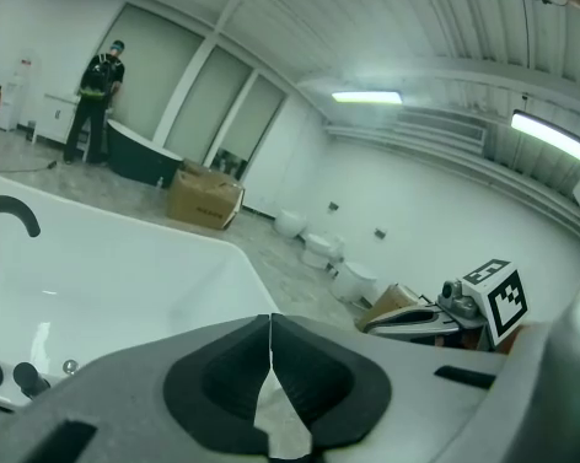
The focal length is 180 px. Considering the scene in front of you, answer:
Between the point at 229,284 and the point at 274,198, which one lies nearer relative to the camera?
the point at 229,284

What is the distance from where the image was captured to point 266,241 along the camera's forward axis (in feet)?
9.610

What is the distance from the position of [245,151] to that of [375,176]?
2.548 m

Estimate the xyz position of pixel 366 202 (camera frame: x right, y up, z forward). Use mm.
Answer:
(1399, 523, 3284)

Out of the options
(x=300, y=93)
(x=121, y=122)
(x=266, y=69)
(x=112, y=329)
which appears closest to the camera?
(x=112, y=329)

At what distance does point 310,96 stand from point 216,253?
372.4cm

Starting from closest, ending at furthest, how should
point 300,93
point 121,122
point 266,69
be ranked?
point 121,122 < point 266,69 < point 300,93

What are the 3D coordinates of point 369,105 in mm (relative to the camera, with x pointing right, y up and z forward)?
(1432, 2154, 2752)

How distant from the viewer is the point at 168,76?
208.9 cm

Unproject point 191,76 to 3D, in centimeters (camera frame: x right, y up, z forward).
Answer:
(-159.1, 263.2, 226.2)

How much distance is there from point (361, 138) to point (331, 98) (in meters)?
0.999

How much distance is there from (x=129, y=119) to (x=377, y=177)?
175.69 inches

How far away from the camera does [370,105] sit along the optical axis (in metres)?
2.723

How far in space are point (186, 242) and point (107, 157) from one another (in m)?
2.863

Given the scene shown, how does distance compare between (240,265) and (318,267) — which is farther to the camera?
(318,267)

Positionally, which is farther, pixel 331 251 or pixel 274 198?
pixel 274 198

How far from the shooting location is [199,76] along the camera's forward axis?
2386 millimetres

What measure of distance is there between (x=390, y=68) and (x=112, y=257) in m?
3.092

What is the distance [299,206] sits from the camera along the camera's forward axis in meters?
4.374

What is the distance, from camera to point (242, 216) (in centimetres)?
332.7

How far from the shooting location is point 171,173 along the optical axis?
233.9 centimetres

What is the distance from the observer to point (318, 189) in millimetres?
4081

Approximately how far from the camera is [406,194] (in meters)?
2.821
